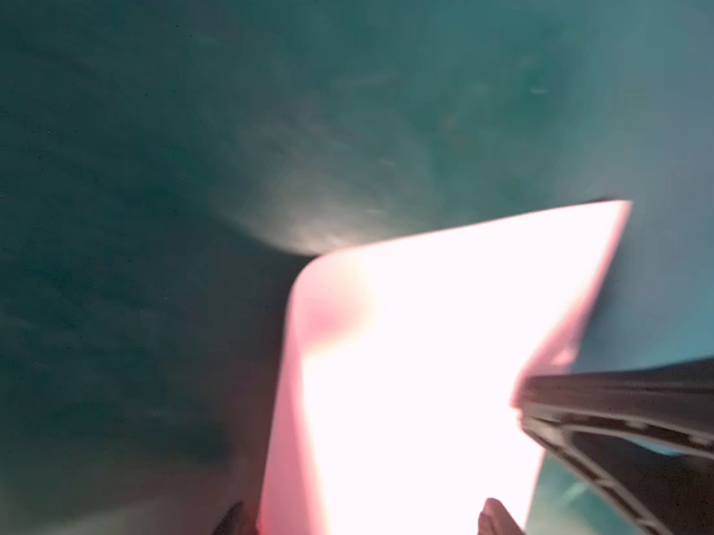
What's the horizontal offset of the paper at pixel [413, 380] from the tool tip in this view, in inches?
Centering the tool tip on the paper at pixel [413, 380] calls for a sideways translation of 0.6 inches to the right.
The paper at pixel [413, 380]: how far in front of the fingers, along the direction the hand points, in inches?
The fingertips would draw level with the paper at pixel [413, 380] after a forward move of 1.3 inches.
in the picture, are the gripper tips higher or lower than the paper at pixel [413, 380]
In the picture, the gripper tips appear lower than the paper at pixel [413, 380].
